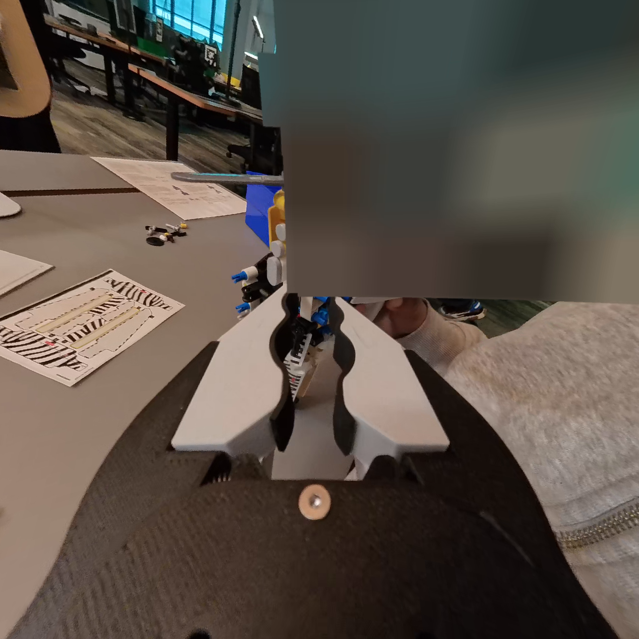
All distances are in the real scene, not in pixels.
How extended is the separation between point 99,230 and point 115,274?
0.372ft

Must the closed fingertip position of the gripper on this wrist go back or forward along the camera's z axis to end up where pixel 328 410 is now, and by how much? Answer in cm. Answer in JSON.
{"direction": "forward", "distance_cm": 14.4}

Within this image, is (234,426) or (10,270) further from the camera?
(10,270)

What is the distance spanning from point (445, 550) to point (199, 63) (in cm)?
287.1

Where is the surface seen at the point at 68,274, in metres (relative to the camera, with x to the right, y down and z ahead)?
(-0.292, -0.053, 0.313)

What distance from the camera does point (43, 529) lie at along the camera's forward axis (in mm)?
161

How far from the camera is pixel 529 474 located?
0.480 feet

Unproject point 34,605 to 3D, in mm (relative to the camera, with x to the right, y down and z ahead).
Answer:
(-45, 45, 43)

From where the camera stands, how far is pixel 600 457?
0.12 meters

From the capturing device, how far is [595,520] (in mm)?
114

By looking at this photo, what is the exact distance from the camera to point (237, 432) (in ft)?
0.22

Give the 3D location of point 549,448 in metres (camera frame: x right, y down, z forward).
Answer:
(0.124, 0.070, 0.144)

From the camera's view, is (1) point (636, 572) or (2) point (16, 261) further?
(2) point (16, 261)

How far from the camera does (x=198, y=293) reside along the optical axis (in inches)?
14.39

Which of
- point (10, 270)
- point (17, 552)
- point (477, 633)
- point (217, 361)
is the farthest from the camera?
point (10, 270)

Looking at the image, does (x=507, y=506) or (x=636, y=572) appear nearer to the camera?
(x=507, y=506)

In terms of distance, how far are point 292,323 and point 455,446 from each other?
2.64 inches

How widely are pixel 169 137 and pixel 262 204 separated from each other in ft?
7.49

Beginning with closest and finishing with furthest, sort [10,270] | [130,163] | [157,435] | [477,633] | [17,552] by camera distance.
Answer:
[477,633] < [157,435] < [17,552] < [10,270] < [130,163]

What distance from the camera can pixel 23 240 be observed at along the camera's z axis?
327 millimetres

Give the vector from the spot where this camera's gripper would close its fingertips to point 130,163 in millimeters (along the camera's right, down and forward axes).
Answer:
(-429, -339, 457)

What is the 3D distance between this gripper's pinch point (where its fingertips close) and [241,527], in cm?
11.8

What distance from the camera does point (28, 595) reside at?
0.14 meters

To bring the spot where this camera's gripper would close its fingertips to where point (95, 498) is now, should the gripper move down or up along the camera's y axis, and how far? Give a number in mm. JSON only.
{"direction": "down", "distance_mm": 51}

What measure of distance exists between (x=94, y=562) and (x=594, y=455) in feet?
0.61

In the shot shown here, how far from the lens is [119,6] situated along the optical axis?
286.2 centimetres

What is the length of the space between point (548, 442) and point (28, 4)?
2.00 metres
